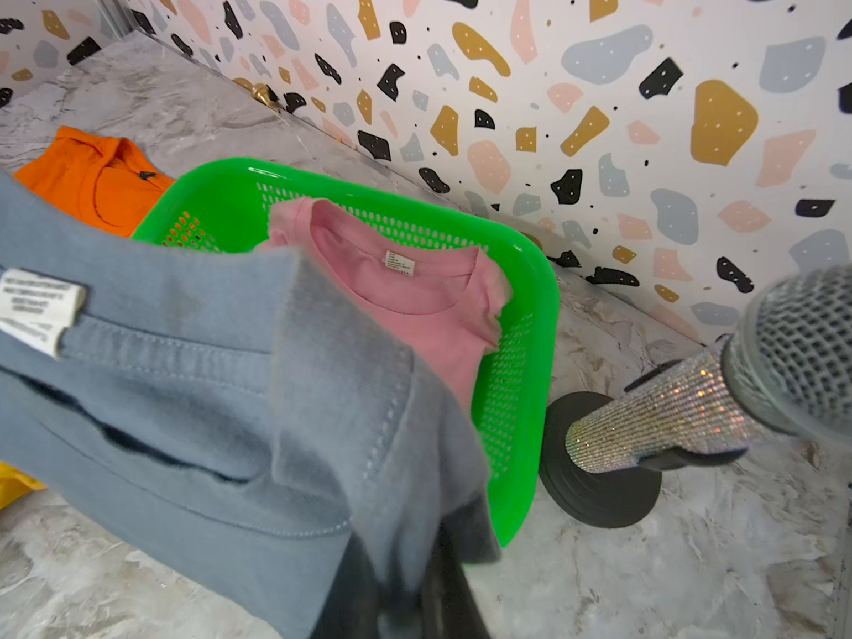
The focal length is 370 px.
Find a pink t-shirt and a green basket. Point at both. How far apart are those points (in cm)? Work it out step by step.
Pink t-shirt: pixel (436, 307), depth ~ 37.2 cm
Green basket: pixel (212, 213), depth ~ 38.1 cm
Difference across the image ~ 24.6 cm
Depth difference = 38.1 - 37.2 = 0.9 cm
Total distance = sqrt(difference across the image**2 + depth difference**2) = sqrt(24.6**2 + 0.9**2) = 24.6 cm
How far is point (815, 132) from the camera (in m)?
0.253
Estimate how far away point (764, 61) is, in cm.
24.5
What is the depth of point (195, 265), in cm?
9.7
